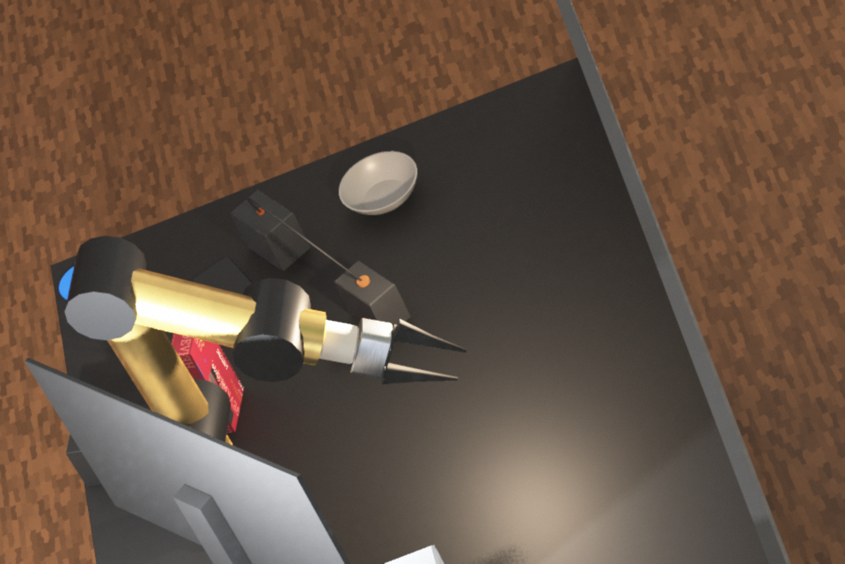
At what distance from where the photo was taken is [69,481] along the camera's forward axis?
6081mm

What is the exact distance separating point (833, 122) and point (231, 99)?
142.0 cm

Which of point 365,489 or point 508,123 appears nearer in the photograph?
point 365,489

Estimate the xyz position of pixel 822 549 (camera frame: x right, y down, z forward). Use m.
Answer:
(0.705, 0.471, 5.345)

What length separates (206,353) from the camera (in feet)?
15.27

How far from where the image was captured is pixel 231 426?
4712 millimetres

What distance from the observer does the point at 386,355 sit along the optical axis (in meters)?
4.30

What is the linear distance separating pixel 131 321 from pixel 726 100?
226.0 centimetres

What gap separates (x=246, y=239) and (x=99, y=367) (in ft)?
1.04

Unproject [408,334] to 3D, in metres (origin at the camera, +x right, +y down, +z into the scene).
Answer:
(-0.019, 0.074, 4.302)

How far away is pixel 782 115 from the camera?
20.108 feet

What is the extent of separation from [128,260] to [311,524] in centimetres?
48.0

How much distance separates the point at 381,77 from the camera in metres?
6.62

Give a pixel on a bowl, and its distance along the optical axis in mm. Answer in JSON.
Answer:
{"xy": [378, 182], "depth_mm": 5002}

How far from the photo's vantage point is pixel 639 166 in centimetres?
616.2

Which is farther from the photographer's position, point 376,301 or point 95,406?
point 376,301

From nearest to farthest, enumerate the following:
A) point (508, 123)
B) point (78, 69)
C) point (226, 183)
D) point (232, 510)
point (232, 510) < point (508, 123) < point (226, 183) < point (78, 69)

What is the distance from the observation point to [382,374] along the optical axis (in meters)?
4.33
